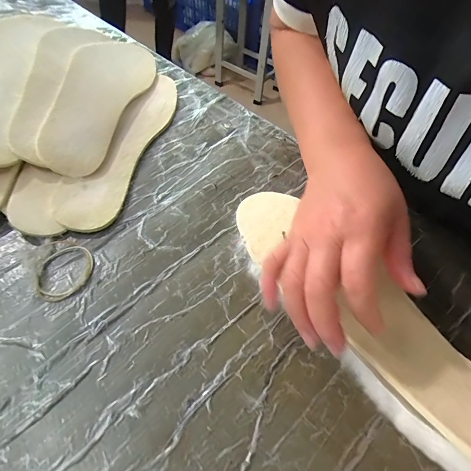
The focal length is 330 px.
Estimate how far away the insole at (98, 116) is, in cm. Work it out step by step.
Opposite edges: (132, 43), (51, 170)
True size ≈ 18.7 cm
Apparent size = √((132 - 51)² + (170 - 43)²) = 151 px
Distance from the camera = focal length · true size / apparent size = 330 · 18.7 / 151 = 40.9 cm
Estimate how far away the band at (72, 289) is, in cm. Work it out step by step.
Opposite edges: (36, 271), (93, 271)
True size ≈ 5.1 cm
Apparent size = 93 - 36 = 57 px
Distance from the camera = focal length · true size / apparent size = 330 · 5.1 / 57 = 29.5 cm
